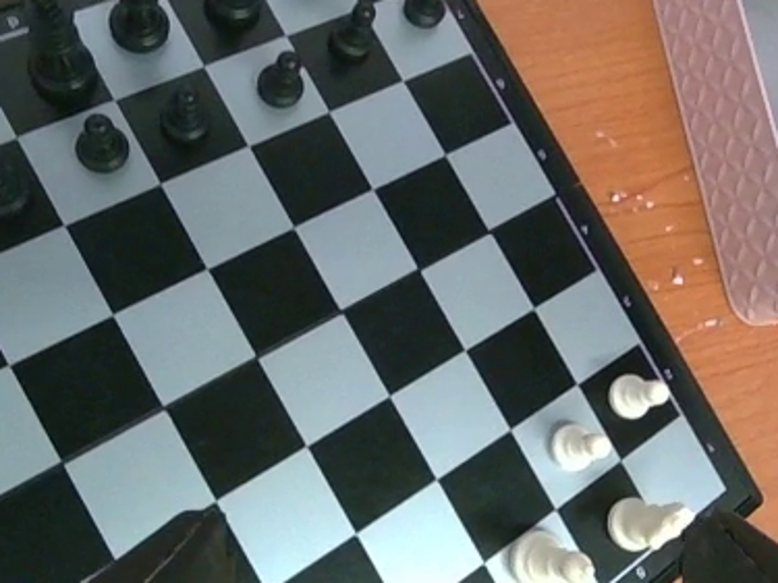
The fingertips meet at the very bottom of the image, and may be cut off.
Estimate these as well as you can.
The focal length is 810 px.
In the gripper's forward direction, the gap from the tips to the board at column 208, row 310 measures 155 millimeters.
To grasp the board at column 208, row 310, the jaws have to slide left.
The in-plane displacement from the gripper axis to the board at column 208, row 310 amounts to 79 millimeters left and 47 millimeters down.
